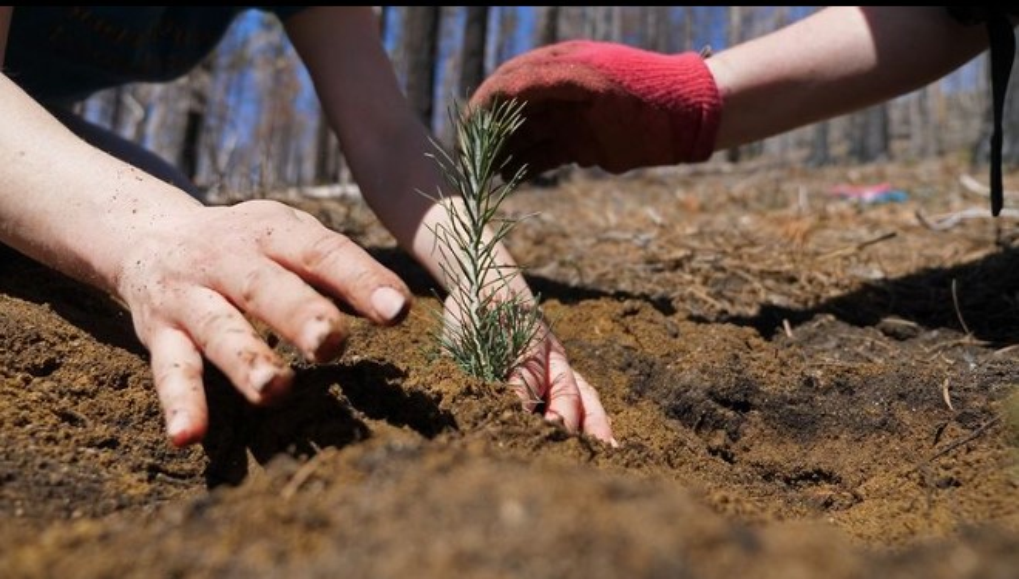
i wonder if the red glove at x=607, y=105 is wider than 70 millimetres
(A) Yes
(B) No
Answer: (A)
